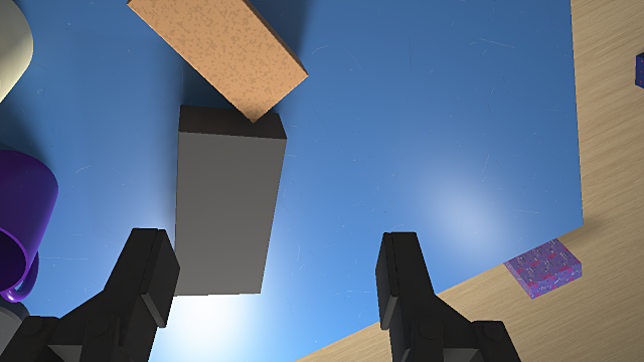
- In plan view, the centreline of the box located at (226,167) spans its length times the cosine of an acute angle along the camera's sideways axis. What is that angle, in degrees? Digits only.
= 79
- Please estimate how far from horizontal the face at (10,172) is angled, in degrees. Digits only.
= 88
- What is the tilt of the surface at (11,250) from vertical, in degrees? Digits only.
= 1
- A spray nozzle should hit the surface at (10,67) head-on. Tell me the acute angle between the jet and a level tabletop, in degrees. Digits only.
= 1
